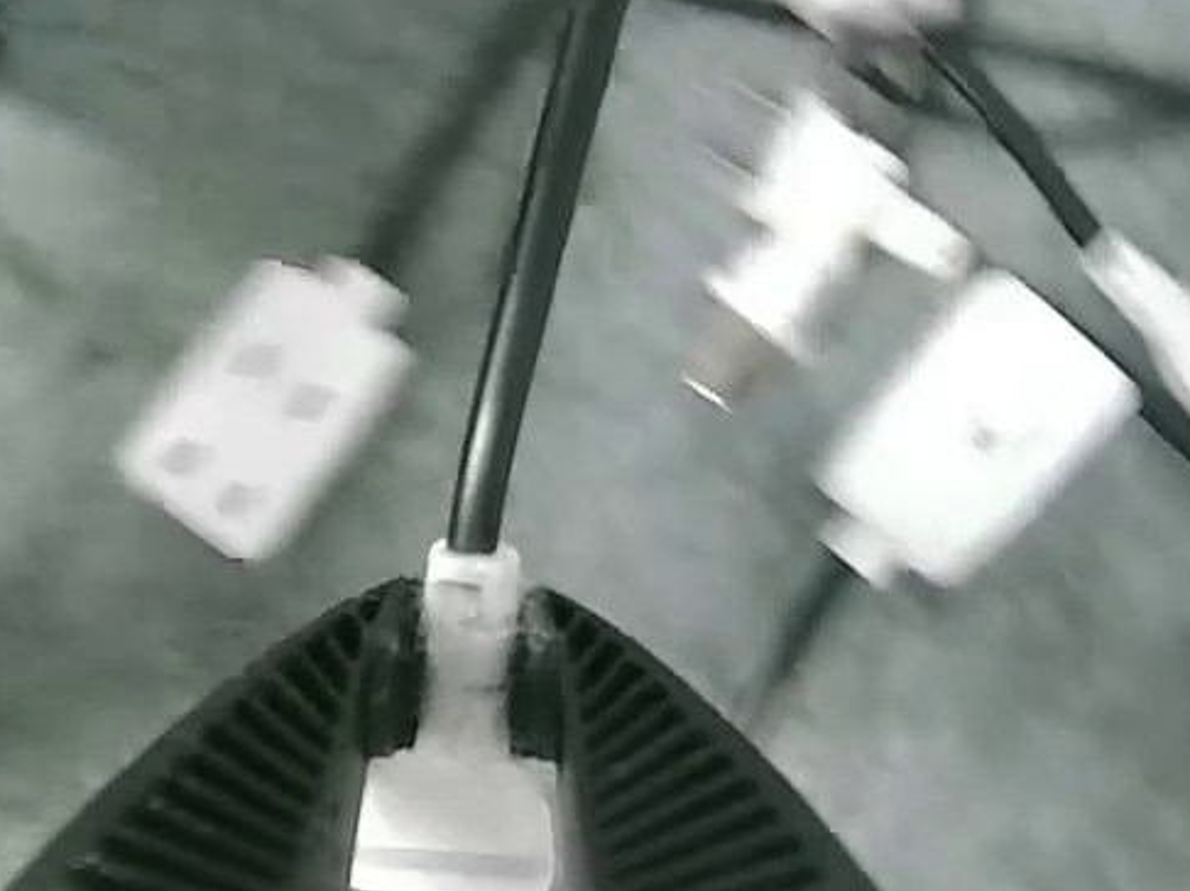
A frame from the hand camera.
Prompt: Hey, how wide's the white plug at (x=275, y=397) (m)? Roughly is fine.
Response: Approximately 0.04 m.

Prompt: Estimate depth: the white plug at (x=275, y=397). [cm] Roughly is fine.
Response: Approximately 22 cm.

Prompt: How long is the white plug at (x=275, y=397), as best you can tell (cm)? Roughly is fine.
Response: Approximately 6 cm.

